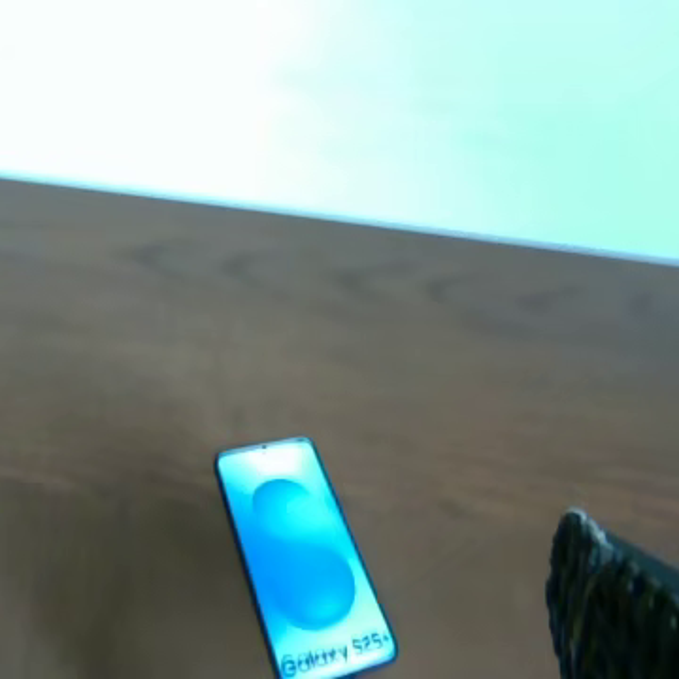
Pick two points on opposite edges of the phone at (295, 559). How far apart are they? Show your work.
Physical span ~ 7.2 cm
Endpoints: (248, 574), (352, 543)
Apparent span = sqrt((352 - 248)**2 + (574 - 543)**2) = 109 px
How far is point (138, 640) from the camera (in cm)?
34.5
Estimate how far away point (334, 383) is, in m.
0.504
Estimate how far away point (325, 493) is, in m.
0.421
